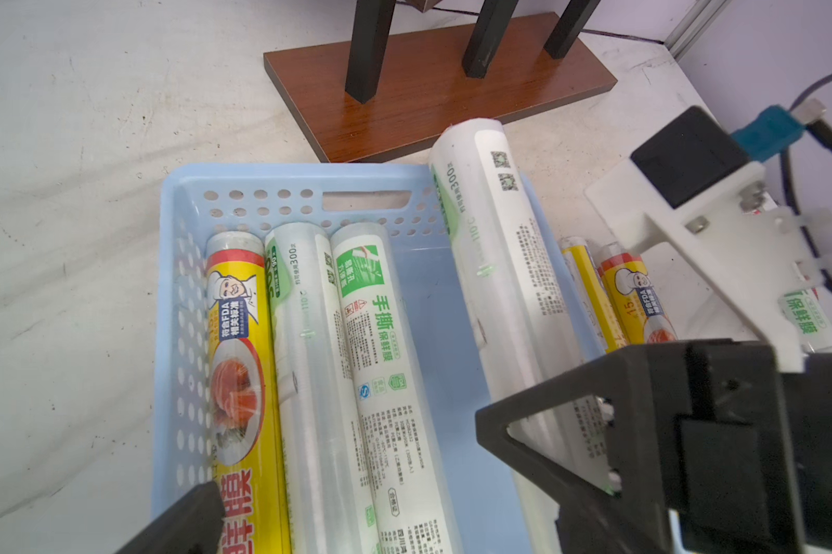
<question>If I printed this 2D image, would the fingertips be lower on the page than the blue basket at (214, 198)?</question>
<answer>yes</answer>
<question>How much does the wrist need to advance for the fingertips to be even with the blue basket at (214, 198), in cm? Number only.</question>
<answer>16.6</answer>
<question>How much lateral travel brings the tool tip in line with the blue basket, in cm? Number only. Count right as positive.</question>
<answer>-11.6</answer>
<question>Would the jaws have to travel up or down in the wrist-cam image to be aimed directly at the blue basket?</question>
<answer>up</answer>
